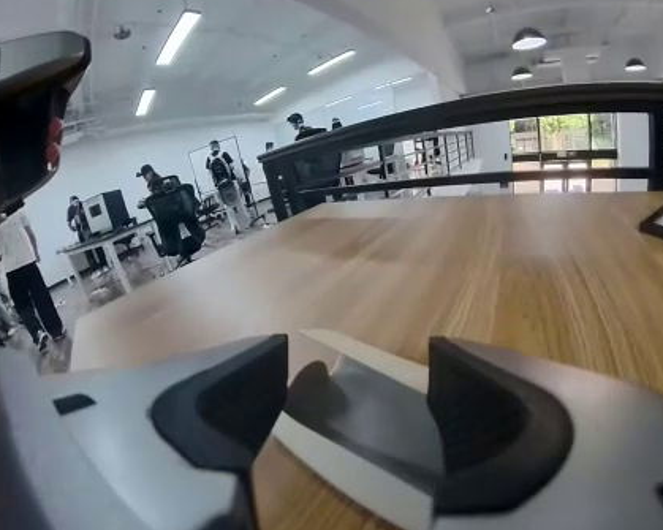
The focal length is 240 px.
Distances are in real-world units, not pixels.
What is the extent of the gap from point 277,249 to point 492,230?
425mm

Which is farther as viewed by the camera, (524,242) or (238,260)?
(238,260)

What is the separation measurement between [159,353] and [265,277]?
192 millimetres

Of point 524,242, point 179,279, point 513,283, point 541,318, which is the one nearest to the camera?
point 541,318

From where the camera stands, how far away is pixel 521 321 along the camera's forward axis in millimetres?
173

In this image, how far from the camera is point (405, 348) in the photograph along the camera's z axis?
194 mm

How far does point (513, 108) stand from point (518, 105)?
17 millimetres

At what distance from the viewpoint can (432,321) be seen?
0.693ft

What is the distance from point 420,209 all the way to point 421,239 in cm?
20.5

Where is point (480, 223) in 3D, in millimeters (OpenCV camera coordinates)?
(271, -67, 381)

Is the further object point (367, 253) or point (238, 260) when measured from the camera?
point (238, 260)

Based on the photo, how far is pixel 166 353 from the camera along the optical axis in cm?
25.3

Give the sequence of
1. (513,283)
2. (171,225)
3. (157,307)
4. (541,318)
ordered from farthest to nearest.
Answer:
1. (171,225)
2. (157,307)
3. (513,283)
4. (541,318)

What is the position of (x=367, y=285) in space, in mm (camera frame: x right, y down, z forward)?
(45, 26, 299)

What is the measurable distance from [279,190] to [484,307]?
1214 mm

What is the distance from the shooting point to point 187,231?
2522 mm

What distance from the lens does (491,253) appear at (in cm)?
28.2

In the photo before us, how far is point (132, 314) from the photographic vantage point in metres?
0.361

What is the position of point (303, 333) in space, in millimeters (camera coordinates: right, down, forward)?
(-29, 69, 242)

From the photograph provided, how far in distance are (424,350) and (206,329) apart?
25.1 centimetres

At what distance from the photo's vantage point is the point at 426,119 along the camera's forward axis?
0.622 meters

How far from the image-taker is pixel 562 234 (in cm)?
26.3

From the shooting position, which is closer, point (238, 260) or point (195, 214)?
point (238, 260)
